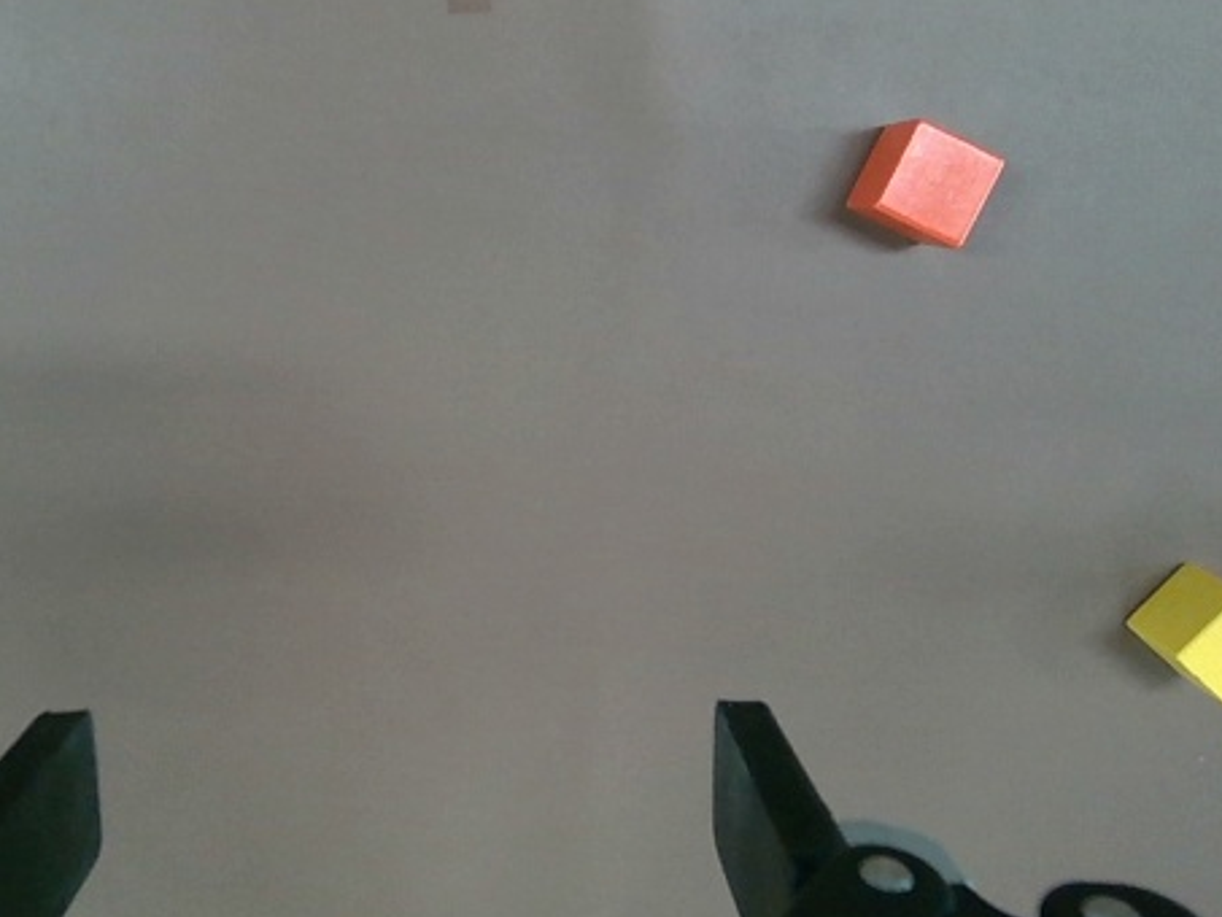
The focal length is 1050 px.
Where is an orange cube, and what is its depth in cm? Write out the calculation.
Position in the image: (926, 182)
Edge pixels: (867, 157), (981, 214)
Apparent size = √((981 - 867)² + (214 - 157)²) = 127 px
Real size ≈ 6.3 cm
Depth = focal length · real size / apparent size = 1050 · 6.3 / 127 = 52.1 cm
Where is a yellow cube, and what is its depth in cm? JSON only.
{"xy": [1217, 637], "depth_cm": 54.6}
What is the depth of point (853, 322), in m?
0.573
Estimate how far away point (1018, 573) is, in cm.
58.9
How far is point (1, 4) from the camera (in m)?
0.558
